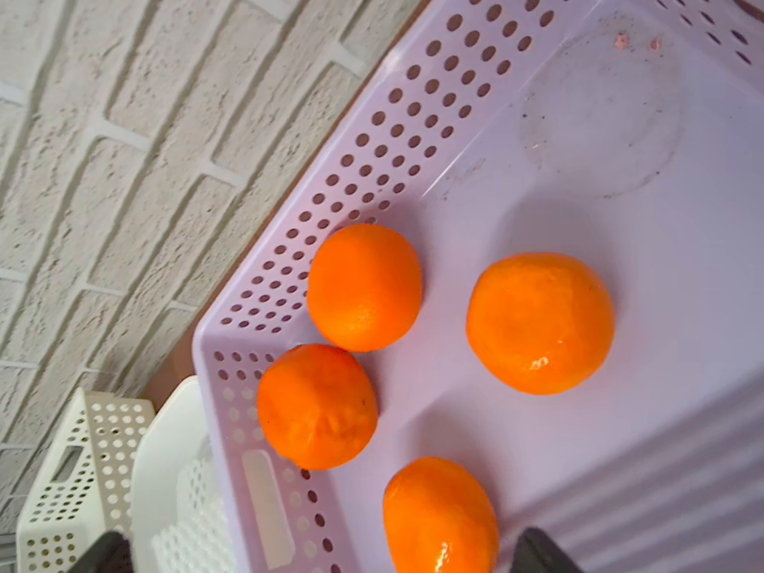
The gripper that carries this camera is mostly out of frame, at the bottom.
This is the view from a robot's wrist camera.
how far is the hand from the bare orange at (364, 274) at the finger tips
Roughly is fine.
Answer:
20 cm
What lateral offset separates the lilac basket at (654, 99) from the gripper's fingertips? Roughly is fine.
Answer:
right by 16 cm
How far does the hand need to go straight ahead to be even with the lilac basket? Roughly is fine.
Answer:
19 cm
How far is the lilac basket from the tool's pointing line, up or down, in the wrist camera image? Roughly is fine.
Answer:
up by 5 cm
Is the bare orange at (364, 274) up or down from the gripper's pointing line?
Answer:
down
